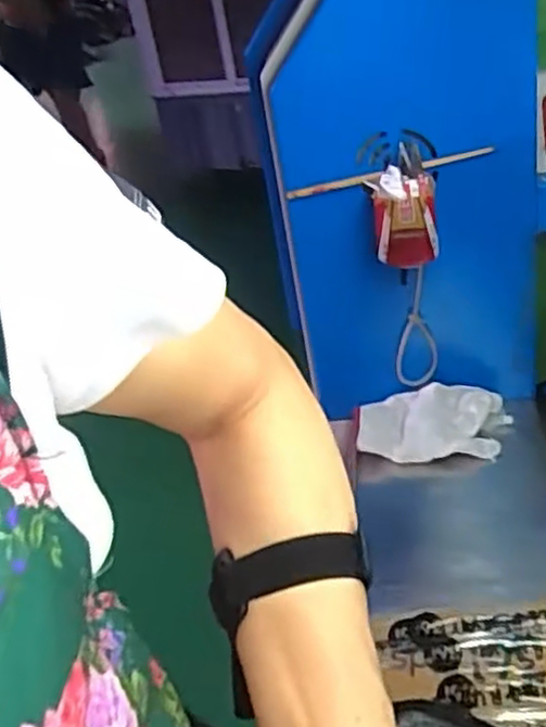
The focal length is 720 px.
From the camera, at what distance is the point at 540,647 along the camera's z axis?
671 mm

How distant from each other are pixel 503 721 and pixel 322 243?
48.1 cm

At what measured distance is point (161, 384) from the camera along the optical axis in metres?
0.379

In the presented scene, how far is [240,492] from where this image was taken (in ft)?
1.295

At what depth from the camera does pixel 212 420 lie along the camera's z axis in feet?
1.278

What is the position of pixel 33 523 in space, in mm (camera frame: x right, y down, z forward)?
(-63, 40, 226)

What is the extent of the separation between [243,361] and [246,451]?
4.9cm

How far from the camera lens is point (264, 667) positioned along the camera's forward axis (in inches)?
14.13

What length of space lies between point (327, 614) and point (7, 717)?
175mm

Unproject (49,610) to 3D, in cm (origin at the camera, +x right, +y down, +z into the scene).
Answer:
(-5.7, 6.3, 22.7)

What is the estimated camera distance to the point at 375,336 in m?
0.873

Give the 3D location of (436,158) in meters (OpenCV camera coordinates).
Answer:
(0.176, -0.221, 0.732)

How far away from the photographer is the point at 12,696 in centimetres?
21.1

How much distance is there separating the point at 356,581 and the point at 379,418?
0.534 metres

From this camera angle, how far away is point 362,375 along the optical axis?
2.950 ft

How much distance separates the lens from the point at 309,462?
393mm
